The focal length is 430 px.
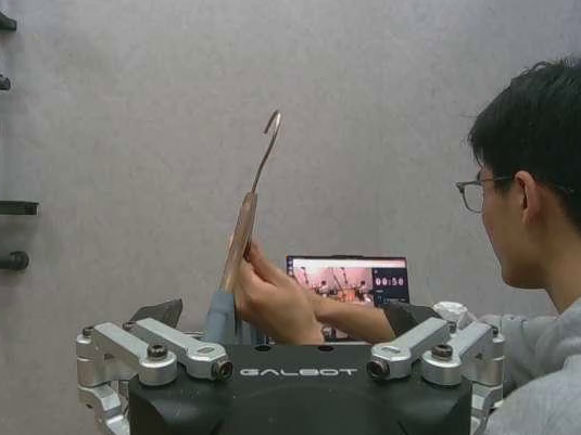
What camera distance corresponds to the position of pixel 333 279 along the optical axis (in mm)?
1181

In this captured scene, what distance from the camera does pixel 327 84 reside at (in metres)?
1.36

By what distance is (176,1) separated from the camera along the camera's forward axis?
130.1cm

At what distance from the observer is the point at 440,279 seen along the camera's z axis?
1.42m

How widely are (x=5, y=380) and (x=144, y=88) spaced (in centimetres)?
100.3

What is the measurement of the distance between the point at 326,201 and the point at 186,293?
52.9 cm

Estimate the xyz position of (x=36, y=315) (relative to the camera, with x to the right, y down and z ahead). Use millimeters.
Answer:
(-785, 303, 1267)

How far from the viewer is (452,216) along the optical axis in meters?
1.42

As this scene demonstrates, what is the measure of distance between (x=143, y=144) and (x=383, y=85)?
31.06 inches

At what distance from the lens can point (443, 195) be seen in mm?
1419

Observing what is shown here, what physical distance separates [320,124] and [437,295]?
0.68 metres

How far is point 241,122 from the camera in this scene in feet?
4.37

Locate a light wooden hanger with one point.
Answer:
(241, 238)

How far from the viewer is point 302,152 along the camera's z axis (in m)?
1.36

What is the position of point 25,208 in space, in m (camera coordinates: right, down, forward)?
(-0.758, -0.025, 1.166)
